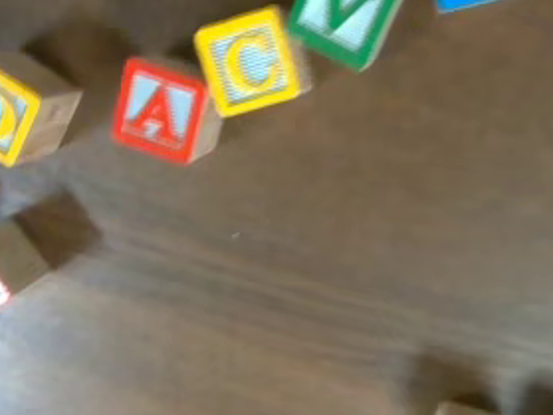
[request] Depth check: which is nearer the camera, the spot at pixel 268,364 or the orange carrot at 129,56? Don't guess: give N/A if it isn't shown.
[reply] N/A
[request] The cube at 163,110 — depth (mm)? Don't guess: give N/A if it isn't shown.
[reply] 239 mm, roughly.
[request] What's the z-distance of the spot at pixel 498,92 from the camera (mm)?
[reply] I'd estimate 239 mm.
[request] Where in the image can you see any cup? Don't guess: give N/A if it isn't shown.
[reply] N/A
